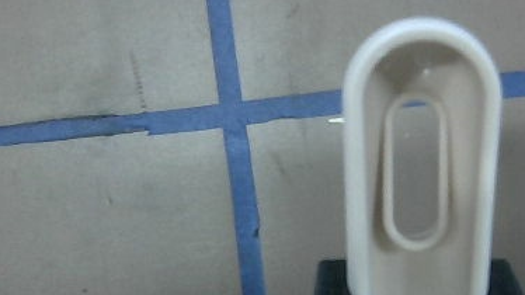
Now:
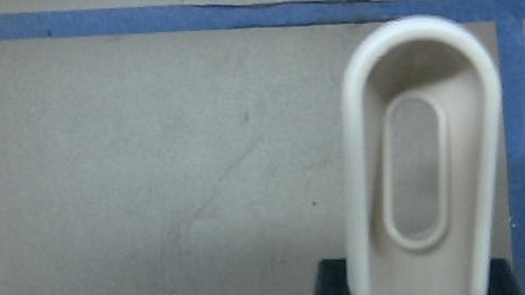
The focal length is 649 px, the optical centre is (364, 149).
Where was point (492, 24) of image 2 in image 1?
[220, 131]
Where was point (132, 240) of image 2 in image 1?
out of view
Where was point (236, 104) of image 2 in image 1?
[15, 209]
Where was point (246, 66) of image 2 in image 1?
[20, 176]
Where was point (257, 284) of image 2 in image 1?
out of view
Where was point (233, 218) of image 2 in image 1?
out of view
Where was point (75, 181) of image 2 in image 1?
out of view
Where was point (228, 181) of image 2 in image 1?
[15, 274]
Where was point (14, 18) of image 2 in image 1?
out of view
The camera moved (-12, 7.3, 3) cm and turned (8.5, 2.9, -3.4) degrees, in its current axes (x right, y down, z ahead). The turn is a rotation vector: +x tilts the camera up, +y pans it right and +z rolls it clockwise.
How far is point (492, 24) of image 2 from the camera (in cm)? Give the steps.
Same point in image 1: (220, 131)
Lens distortion: small
With the camera's turn undone = (220, 131) rotated by (-8.5, -2.9, 3.4) degrees = (183, 218)
Disparity in x = 183 − 492 = -309 px
Pixels from centre = 183 − 364 = -181 px
Depth = (focal length × move right − pixels from centre × move ahead) / disparity = (649 × (-12) − (-181) × 3) / (-309) = (-7788 − (-543)) / (-309) = -7245 / (-309) = 23.4 cm
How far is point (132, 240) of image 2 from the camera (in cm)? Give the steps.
Same point in image 1: out of view, so can't triangulate
Depth by eye ≈ 23.1 cm
